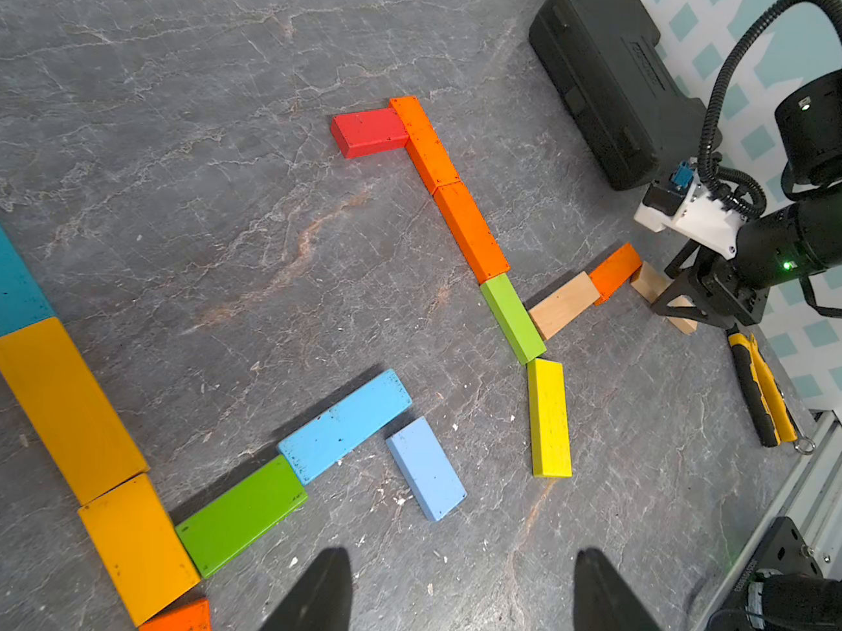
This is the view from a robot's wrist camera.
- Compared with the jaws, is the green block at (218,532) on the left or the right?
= left
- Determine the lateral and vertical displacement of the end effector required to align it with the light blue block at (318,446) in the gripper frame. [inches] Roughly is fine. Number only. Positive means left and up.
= [+3, -4]
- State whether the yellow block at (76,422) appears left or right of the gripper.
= left
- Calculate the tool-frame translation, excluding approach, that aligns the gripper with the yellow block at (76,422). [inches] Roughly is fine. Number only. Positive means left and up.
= [+8, -2]
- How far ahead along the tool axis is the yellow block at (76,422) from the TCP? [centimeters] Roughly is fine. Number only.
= 11
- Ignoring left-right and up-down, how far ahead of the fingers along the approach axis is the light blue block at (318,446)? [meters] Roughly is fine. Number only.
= 0.14
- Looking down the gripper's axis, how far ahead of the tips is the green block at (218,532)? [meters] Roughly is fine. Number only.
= 0.10
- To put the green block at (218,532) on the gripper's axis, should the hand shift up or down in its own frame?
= down
